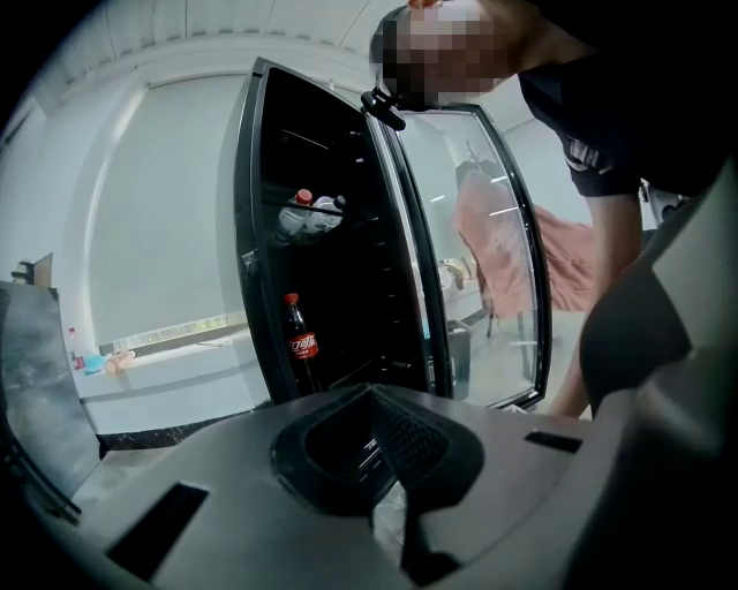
Going straight from the point at 220,334 to the fridge shelf at 329,212 covers 93.8 cm.
The point at 220,334 has a depth from the camera of 80.5 cm.
Of the pair the point at 457,220 and the fridge shelf at 329,212, the one farther out is the point at 457,220.
